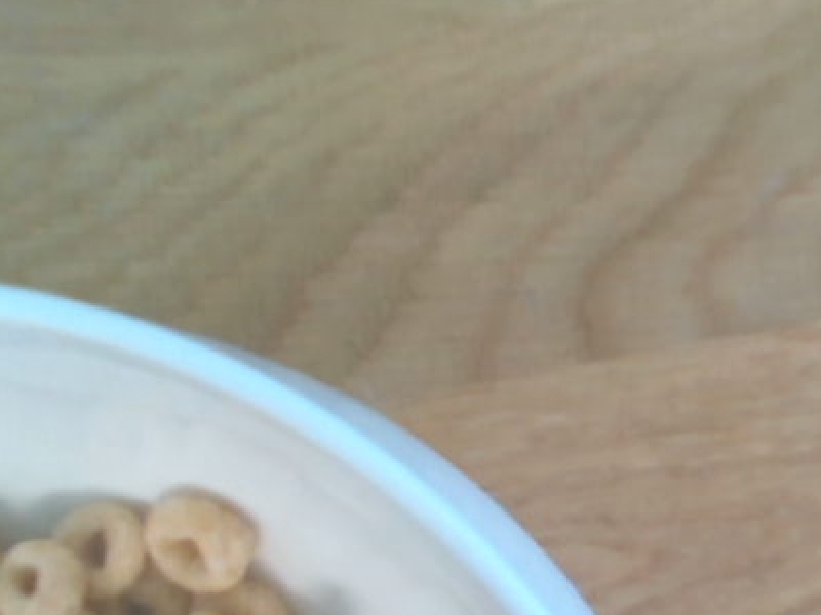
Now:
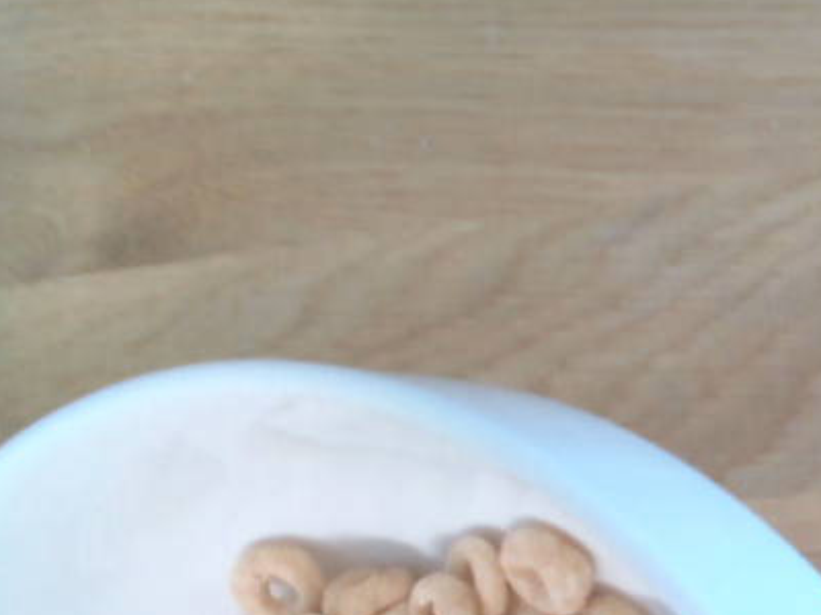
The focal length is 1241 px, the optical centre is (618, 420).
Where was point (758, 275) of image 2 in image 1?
[241, 170]
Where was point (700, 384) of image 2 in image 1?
[179, 297]
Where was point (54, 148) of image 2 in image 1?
out of view
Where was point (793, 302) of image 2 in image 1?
[283, 199]
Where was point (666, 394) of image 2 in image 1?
[139, 310]
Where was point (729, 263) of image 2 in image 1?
[207, 157]
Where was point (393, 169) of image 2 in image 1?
out of view
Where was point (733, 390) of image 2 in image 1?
[218, 302]
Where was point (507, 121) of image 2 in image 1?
out of view
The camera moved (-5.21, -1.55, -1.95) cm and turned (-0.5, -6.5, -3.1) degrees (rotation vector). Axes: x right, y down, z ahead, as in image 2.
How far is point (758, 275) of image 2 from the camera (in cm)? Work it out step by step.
Match in image 1: (241, 170)
Lens distortion: small
Corrected for the turn = (241, 170) rotated by (0.5, 6.5, 3.1) degrees = (404, 150)
Shift in x = 404 − 758 = -354 px
Pixels from centre = 404 − 618 = -214 px
Depth = (focal length × move right − pixels from centre × move ahead) / shift = (1241 × (-5.21) − (-214) × (-1.95)) / (-354) = (-6465.61 − 417.3) / (-354) = -6882.91 / (-354) = 19.4 cm
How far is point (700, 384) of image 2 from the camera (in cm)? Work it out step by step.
Match in image 1: (179, 297)
Lens distortion: small
Corrected for the turn = (179, 297) rotated by (0.5, 6.5, 3.1) degrees = (339, 271)
Shift in x = 339 − 700 = -361 px
Pixels from centre = 339 − 618 = -279 px
Depth = (focal length × move right − pixels from centre × move ahead) / shift = (1241 × (-5.21) − (-279) × (-1.95)) / (-361) = (-6465.61 − 544.05) / (-361) = -7009.66 / (-361) = 19.4 cm
